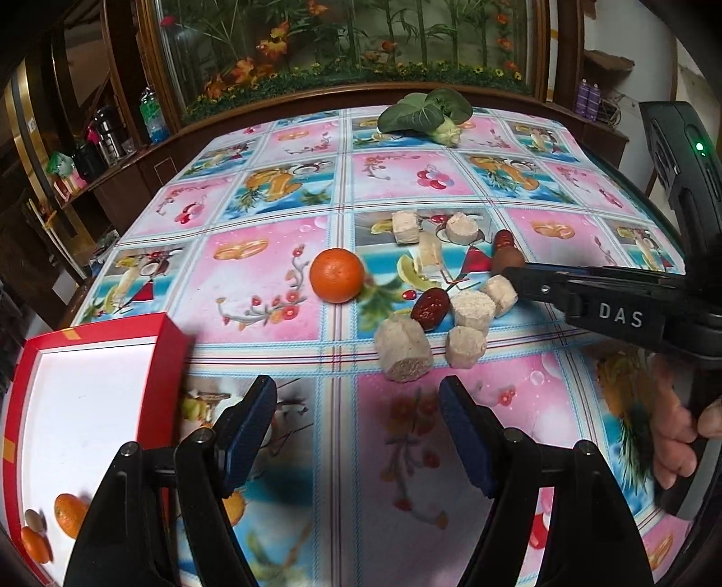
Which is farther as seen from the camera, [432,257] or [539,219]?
[539,219]

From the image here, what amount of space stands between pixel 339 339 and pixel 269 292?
0.066 metres

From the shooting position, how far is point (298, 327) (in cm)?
17.2

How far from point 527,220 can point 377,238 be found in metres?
0.148

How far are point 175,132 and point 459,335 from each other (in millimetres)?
1508

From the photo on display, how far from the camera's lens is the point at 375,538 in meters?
0.093

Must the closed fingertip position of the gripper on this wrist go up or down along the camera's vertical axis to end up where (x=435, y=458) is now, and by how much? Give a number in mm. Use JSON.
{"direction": "down", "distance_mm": 38}

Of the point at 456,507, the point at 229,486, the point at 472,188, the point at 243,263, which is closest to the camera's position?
the point at 229,486

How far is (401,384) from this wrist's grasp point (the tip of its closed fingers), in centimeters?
2.7

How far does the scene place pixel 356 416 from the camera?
13.3cm

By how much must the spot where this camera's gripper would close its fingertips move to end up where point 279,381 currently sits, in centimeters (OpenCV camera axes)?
(-4.4, 0.8, 1.9)

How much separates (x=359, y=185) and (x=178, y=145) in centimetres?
131.4

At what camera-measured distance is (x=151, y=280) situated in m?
0.218

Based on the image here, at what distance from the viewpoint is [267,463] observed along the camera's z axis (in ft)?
0.393

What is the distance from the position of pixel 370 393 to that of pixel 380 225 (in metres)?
0.143

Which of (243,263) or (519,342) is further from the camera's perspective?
(243,263)

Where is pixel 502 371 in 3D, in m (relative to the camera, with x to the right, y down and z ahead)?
(0.082, 0.037, 0.139)

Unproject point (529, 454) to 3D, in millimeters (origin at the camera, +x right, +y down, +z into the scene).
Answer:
(49, 43, 60)

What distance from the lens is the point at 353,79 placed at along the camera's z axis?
92.9 cm

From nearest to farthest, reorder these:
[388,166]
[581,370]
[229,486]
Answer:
1. [229,486]
2. [581,370]
3. [388,166]

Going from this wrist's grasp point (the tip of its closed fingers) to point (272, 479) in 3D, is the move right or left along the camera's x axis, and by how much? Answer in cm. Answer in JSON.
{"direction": "left", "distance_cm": 4.2}

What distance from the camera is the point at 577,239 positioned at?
20.2cm

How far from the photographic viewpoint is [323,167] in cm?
31.6

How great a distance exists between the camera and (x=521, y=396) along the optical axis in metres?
0.128

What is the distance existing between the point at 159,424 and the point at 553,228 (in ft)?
1.117

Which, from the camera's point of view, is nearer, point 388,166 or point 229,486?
point 229,486

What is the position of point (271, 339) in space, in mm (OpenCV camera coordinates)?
(-54, 21, 168)
